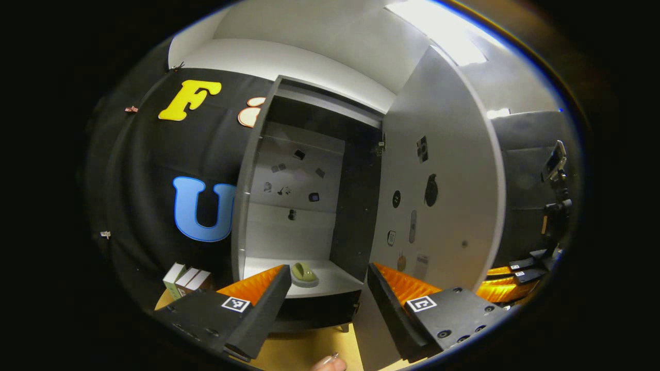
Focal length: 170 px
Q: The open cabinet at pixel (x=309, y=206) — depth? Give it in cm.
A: 65.6 centimeters.
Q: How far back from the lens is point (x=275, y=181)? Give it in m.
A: 0.601 meters.
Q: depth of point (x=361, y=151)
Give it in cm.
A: 59.2 centimeters.
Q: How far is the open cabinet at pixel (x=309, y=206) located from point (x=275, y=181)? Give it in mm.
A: 177 millimeters.
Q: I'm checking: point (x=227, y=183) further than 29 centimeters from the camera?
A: Yes.
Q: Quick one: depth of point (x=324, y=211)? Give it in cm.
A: 68.4 centimeters.
